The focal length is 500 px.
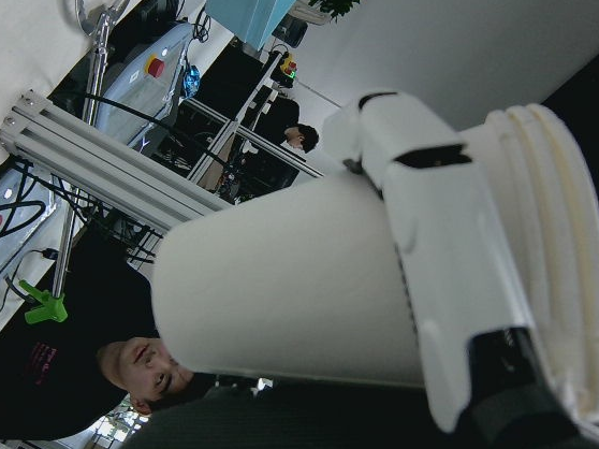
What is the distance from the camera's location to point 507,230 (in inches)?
3.39

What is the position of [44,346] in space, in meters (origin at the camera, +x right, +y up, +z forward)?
(-0.603, -0.288, 1.167)

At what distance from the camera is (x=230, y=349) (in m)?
0.122

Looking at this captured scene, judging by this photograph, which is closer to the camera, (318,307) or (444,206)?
(444,206)

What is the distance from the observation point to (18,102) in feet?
1.730

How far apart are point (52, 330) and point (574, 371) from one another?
4.248ft

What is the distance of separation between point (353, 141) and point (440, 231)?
0.127 ft

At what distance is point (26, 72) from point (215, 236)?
0.494m

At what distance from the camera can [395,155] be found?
0.091 m

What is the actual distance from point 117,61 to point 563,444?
80.8 cm

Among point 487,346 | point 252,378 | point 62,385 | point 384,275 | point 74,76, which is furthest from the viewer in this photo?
point 62,385

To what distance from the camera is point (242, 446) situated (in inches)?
3.09

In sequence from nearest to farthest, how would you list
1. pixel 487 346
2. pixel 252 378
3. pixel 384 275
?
pixel 487 346, pixel 384 275, pixel 252 378

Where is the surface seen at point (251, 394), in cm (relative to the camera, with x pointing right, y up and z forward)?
(-0.9, -3.2, 9.2)

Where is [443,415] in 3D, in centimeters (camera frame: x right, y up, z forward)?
(2.2, -2.9, 7.6)

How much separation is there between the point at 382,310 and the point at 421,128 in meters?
0.037

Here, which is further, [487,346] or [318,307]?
[318,307]

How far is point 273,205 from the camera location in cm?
12.3

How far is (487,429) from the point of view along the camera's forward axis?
0.218ft

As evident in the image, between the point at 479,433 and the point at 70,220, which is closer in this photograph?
the point at 479,433

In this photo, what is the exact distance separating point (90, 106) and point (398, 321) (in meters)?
0.661

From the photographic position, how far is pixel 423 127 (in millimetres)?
95

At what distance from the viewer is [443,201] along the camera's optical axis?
8.1 centimetres
